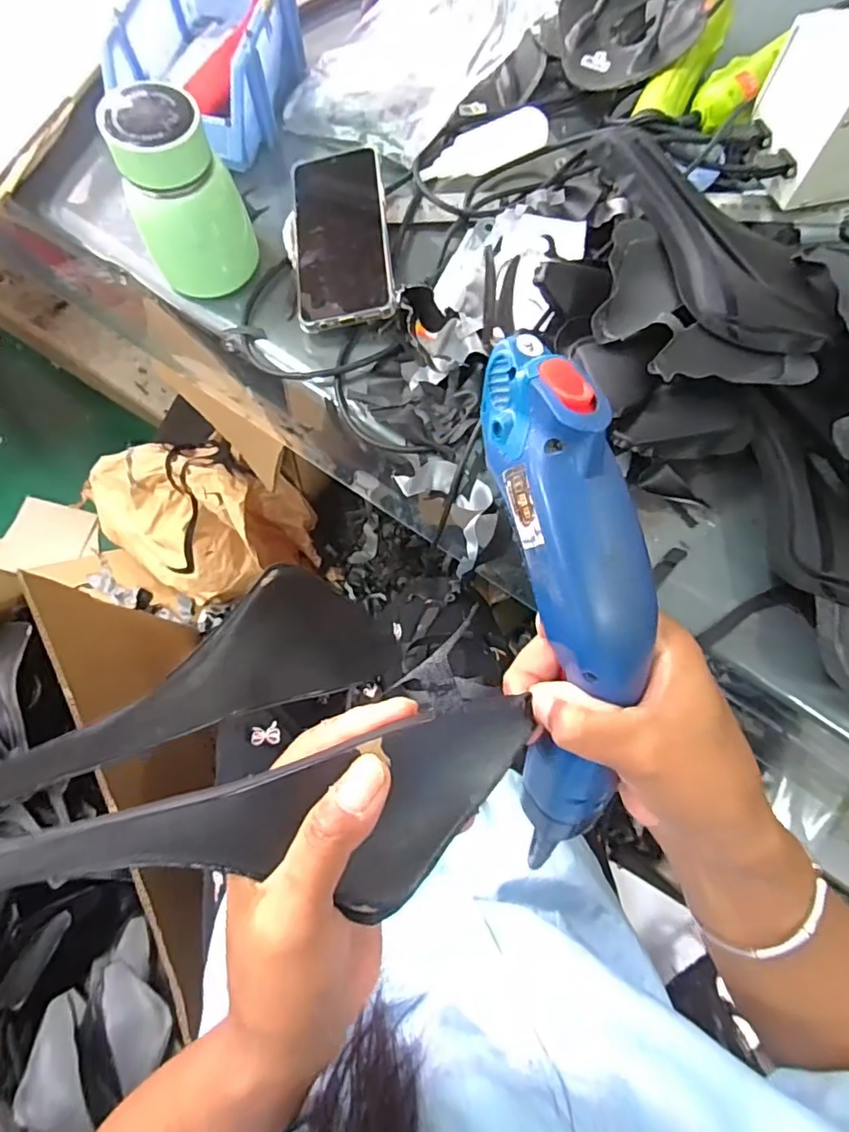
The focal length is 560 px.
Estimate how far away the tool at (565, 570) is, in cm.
22.3
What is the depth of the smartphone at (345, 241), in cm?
45.0
